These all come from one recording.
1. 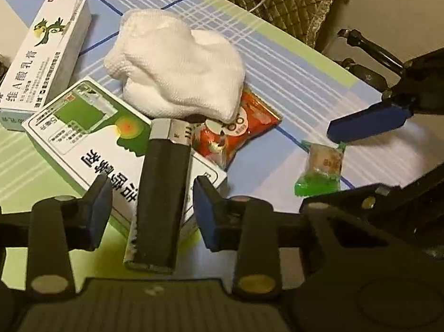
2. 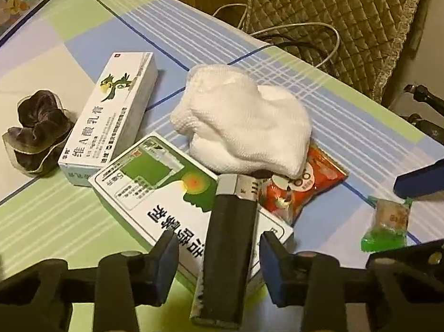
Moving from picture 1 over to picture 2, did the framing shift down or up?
up
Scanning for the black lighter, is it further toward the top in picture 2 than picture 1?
no
